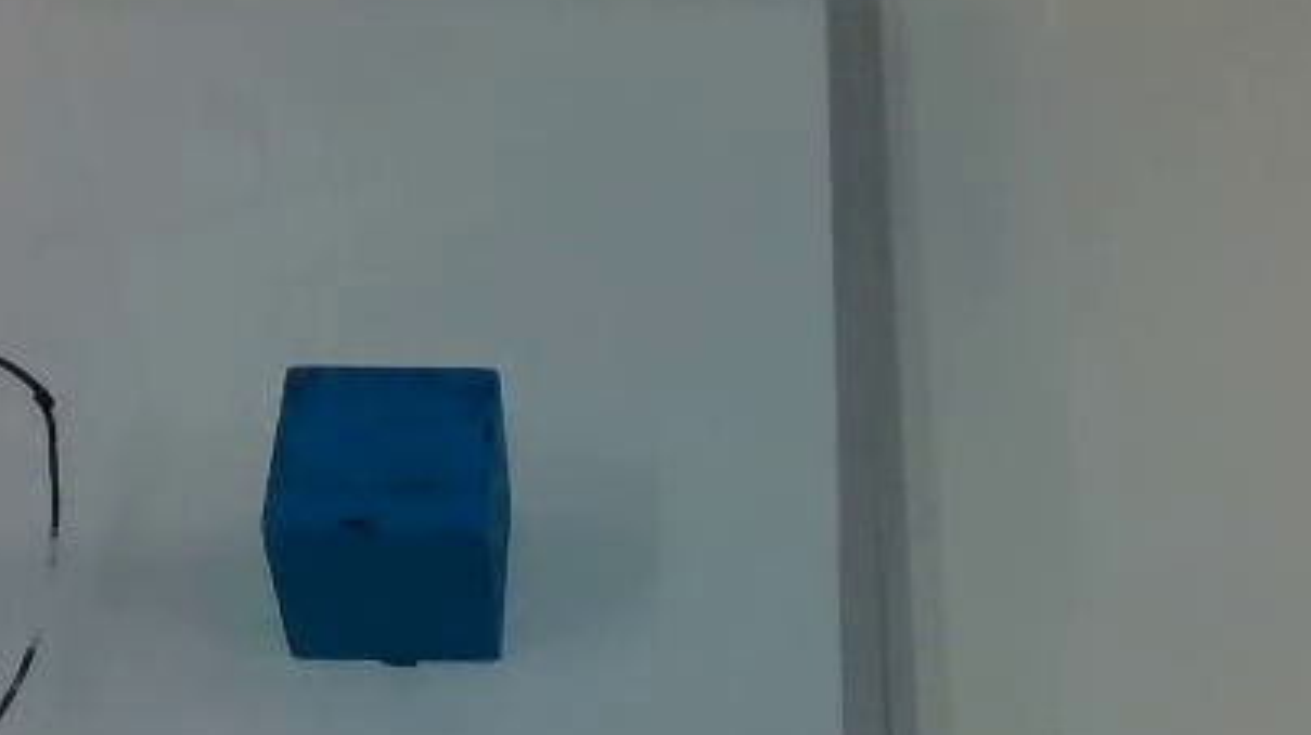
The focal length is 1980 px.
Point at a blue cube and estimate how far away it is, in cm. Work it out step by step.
Position in the image: (385, 479)
Opposite edges: (387, 369), (387, 661)
Size in pixels = 661 - 369 = 292 px
Physical size ≈ 6.8 cm
Depth = focal length · physical size / size in pixels = 1980 · 6.8 / 292 = 46.1 cm
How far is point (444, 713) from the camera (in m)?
0.454
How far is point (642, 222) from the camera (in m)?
0.561
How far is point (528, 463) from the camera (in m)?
0.503
